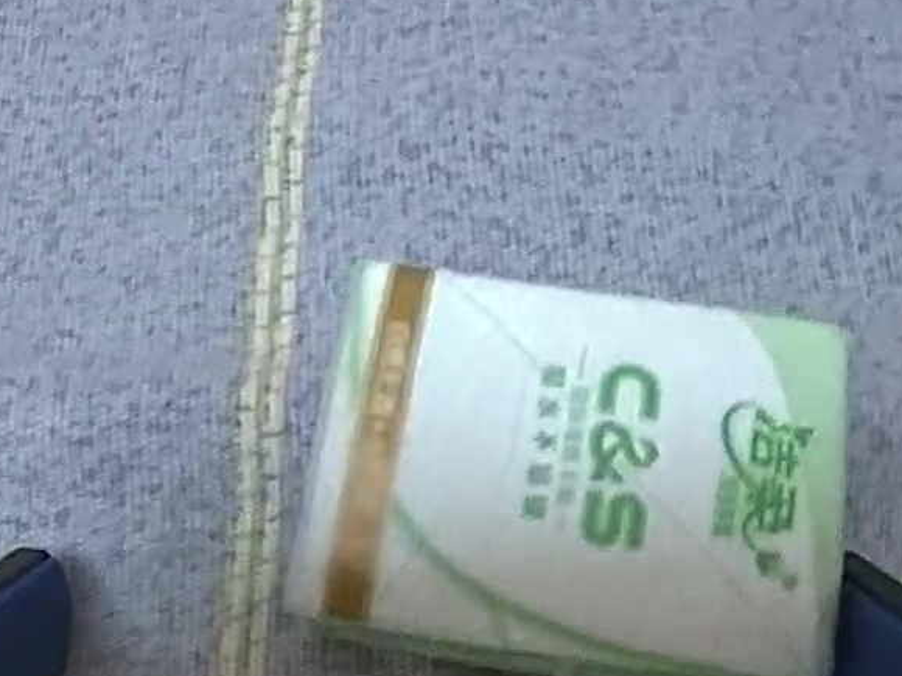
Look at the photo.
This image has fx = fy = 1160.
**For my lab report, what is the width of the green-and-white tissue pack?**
About 2.4 inches, judging by the image.

